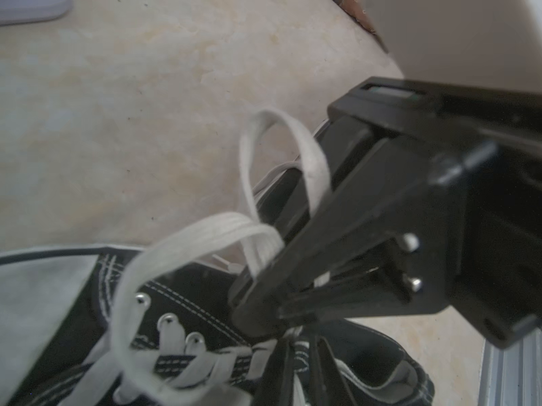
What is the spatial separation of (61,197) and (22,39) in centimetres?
12.5

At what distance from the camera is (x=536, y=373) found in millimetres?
212

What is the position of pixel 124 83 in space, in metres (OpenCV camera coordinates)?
(-0.117, -0.091, 0.204)

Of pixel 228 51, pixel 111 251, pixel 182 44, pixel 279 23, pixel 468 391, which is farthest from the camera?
pixel 279 23

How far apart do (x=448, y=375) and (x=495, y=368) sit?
0.07 m

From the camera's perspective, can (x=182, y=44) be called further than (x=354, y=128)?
Yes

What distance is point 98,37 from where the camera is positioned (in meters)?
0.21

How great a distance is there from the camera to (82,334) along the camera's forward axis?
10.1 cm

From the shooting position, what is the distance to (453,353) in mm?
192

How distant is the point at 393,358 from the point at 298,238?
125 millimetres

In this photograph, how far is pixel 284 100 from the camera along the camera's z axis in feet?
0.88

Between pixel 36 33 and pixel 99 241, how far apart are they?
164mm

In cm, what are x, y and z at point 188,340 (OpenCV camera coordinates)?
(-3.9, 6.4, 11.3)

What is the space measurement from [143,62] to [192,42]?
0.06 m

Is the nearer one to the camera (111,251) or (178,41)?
(111,251)

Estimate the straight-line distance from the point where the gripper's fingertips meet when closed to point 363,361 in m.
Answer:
0.08

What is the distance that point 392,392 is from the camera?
4.68 inches

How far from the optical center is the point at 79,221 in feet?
0.49

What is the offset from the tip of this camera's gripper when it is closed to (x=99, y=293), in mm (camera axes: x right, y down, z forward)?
(-87, -17, 17)

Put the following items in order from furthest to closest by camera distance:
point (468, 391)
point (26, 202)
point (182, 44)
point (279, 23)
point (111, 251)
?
point (279, 23) → point (182, 44) → point (468, 391) → point (26, 202) → point (111, 251)

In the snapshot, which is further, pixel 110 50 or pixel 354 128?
pixel 110 50

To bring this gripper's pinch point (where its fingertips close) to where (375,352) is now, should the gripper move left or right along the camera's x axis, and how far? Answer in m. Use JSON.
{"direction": "right", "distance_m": 0.059}

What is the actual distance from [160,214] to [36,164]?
7.3 cm

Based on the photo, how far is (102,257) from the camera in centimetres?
11.8

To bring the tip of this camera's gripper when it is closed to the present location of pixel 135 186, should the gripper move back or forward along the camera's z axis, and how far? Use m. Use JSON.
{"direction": "forward", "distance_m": 0.077}

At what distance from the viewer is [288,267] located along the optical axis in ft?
0.22

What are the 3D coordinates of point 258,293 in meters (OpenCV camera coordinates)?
(-0.003, 0.028, 0.073)
